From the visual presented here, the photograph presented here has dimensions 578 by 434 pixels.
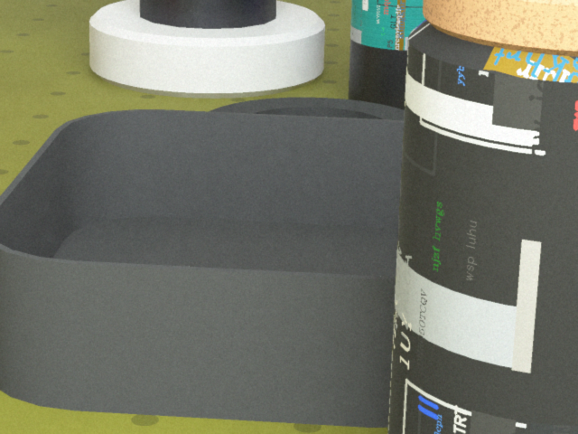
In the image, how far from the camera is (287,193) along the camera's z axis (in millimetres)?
667

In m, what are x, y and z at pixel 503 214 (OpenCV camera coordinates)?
(0.054, -0.001, 0.389)

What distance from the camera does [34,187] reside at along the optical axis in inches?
23.00

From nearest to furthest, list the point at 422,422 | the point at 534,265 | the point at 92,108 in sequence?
1. the point at 534,265
2. the point at 422,422
3. the point at 92,108

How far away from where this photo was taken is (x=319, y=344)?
0.48 m

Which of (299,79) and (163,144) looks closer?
(163,144)

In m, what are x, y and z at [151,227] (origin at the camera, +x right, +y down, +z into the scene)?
(-0.059, 0.004, 0.661)

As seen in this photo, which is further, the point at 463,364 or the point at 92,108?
the point at 92,108

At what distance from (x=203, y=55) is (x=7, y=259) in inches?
15.80

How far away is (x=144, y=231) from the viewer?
656 mm

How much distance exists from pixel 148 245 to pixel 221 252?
0.03 m

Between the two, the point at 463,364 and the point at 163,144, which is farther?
the point at 163,144

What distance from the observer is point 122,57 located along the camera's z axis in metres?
0.89

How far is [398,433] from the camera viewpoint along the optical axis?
0.44 m

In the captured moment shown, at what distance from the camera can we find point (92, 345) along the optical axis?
48.9 cm

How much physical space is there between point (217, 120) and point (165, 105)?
0.705ft

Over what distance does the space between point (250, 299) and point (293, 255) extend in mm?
153

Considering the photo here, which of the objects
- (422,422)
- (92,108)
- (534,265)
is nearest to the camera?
(534,265)

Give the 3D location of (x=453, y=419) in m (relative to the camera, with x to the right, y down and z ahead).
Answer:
(0.044, 0.054, 0.414)

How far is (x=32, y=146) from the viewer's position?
2.575 feet

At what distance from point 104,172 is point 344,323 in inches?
8.27

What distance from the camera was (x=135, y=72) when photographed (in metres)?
0.89

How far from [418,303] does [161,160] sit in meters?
0.27
